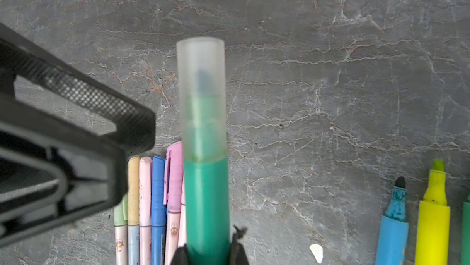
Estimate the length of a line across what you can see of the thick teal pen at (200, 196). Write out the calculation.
True span ≈ 1.4 cm
Edge pixels: (185, 197), (228, 195)
Apparent span = √((228 - 185)² + (197 - 195)²) = 43 px
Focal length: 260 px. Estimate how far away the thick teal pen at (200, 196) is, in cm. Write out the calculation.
Distance from the camera = focal length · true span / apparent span = 260 · 1.4 / 43 = 8.5 cm
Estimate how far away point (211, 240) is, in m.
0.083
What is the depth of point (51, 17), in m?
0.356
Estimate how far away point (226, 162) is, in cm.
8.5
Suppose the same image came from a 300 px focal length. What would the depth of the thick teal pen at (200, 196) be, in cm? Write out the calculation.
Distance from the camera = focal length · true span / apparent span = 300 · 1.4 / 43 = 9.8 cm
